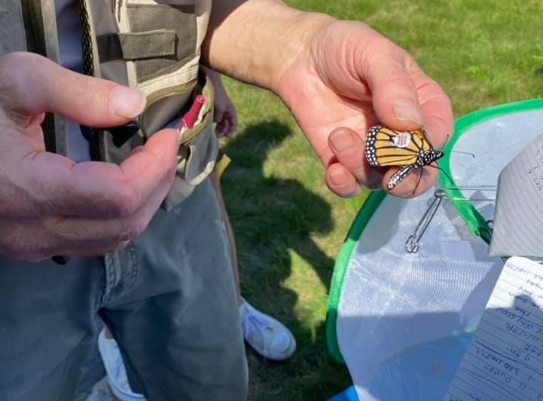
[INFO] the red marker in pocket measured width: 8 millimeters.
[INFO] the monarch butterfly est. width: 44 millimeters.
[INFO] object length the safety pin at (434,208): 74 millimeters.
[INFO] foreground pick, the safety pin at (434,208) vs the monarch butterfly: The monarch butterfly.
